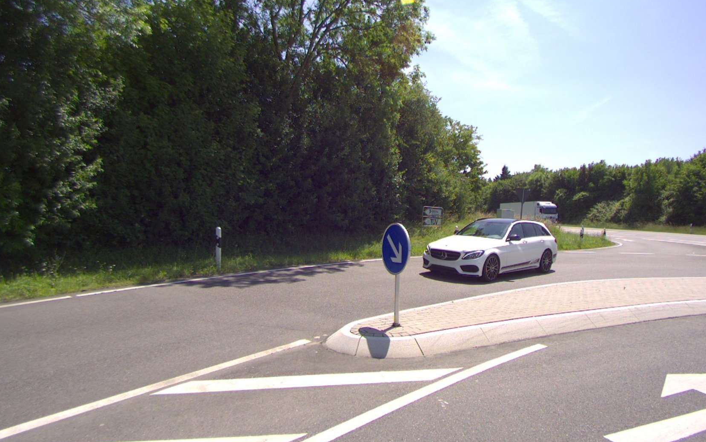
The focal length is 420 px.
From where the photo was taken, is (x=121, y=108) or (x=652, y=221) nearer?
(x=121, y=108)

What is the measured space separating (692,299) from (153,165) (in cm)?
1280

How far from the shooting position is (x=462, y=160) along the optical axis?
32.1 m

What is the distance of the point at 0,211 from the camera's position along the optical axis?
336 inches

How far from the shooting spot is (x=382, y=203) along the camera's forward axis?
19.1 m

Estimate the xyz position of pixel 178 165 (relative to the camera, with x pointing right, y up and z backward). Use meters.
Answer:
(-5.06, 1.53, -12.09)

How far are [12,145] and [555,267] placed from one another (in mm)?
13917

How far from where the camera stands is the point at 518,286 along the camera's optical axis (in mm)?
8306

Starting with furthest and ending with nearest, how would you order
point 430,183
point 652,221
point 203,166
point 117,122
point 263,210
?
1. point 652,221
2. point 430,183
3. point 263,210
4. point 203,166
5. point 117,122

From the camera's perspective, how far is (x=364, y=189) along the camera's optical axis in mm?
18557

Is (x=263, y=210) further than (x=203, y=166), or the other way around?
(x=263, y=210)

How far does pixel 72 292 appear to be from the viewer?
23.1 feet

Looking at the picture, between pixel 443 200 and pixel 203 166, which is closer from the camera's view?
pixel 203 166

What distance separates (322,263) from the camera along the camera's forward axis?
1125cm

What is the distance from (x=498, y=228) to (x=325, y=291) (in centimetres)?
682

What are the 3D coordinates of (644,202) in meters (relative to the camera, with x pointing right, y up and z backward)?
(43.28, 2.69, -62.58)

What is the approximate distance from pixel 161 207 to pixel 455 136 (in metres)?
22.4

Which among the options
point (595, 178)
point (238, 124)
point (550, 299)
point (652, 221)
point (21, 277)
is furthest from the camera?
point (595, 178)

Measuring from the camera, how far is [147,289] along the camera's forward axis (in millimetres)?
7592

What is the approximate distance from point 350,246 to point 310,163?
3.37 m

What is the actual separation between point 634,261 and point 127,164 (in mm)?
16143

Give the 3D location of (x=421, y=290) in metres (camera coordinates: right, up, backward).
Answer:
(1.37, -1.32, -8.40)

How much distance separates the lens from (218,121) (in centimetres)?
1336
